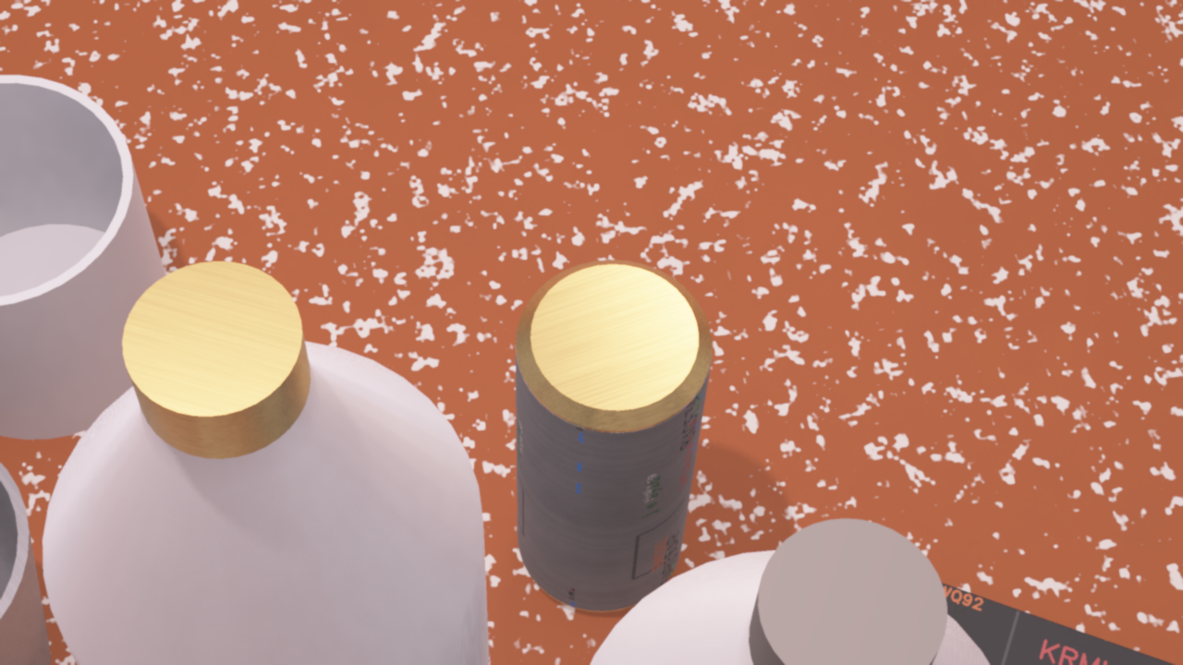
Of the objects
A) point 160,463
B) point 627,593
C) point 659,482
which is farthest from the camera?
point 627,593

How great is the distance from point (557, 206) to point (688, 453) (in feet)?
0.57

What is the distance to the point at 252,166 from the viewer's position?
0.74 metres

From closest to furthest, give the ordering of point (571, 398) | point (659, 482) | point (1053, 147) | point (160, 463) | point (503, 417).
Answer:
point (160, 463) < point (571, 398) < point (659, 482) < point (503, 417) < point (1053, 147)

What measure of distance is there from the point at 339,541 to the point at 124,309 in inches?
11.57

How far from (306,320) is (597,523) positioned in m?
0.16

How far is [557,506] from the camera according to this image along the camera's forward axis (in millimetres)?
595

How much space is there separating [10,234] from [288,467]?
38.7 cm

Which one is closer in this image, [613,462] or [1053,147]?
[613,462]

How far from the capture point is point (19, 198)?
703 mm

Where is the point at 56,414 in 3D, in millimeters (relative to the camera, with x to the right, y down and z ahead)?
(-173, 26, 670)

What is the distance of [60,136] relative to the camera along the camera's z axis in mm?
671

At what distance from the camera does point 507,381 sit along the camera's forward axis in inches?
27.49

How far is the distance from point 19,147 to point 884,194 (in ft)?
0.98

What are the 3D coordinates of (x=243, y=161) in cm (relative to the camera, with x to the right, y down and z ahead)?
(-12.4, -6.1, 74.0)

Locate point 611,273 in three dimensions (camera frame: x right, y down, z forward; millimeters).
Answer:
(5, -16, 563)

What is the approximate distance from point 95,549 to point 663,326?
0.21 meters

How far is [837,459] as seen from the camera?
2.254 feet

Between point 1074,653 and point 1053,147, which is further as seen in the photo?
point 1053,147

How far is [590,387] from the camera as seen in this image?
0.55 meters

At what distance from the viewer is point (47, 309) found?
0.62 meters

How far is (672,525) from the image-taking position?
2.028 ft

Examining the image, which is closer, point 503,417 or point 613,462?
point 613,462
